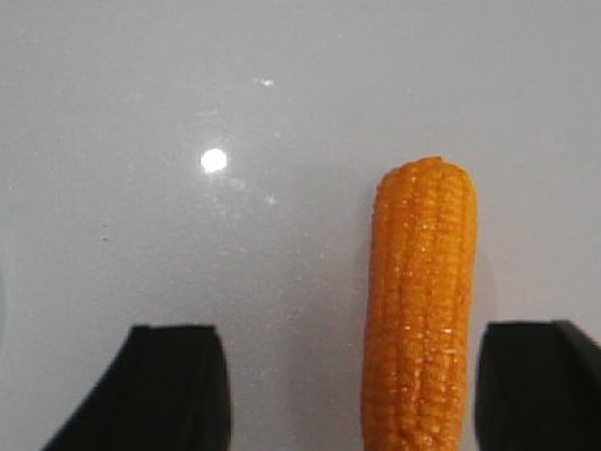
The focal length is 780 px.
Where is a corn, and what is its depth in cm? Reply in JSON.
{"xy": [413, 396], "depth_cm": 27.7}
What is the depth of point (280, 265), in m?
0.347
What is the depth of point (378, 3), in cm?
42.1
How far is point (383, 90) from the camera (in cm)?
39.2
